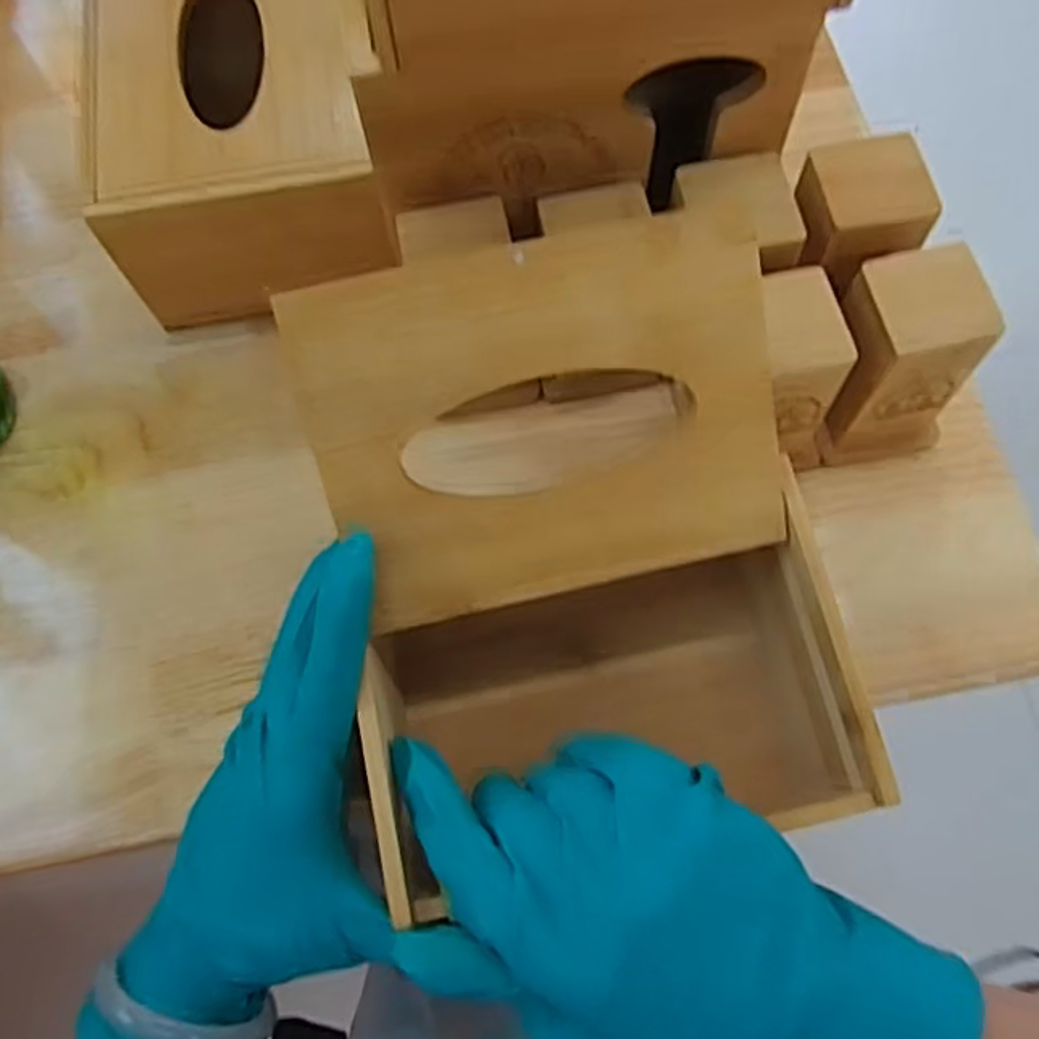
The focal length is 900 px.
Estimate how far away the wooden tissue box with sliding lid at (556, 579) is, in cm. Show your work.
Edges: (642, 218), (795, 828)
Real span ≈ 21.7 cm
Apparent span = √((795 − 642)² + (828 − 218)²) = 629 px
Depth = focal length × real span ÷ apparent span = 900 × 21.7 ÷ 629 = 31.0 cm
